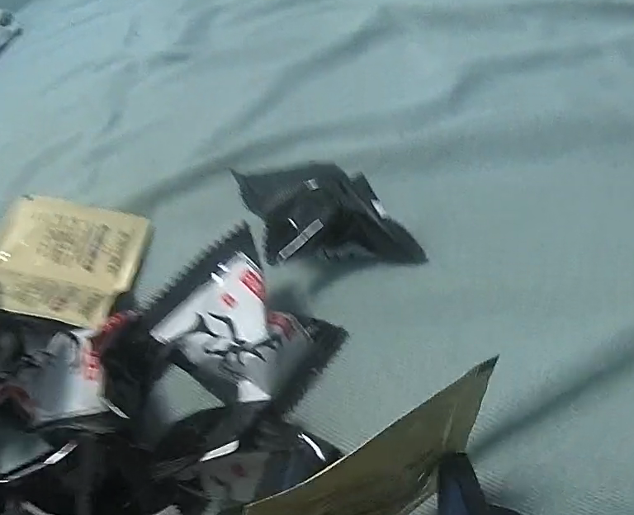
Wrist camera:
> What depth does the camera see pixel (464, 242) at in mm? Number only.
198
> From where this photo was taken, how far away is pixel (377, 140) in mm? Number only.
245
> What's the camera depth reading for pixel (486, 424) in mm? Number only.
150
> Depth check: is pixel (335, 417) in front of pixel (590, 86) from the camera's point of view? Answer yes or no.
yes
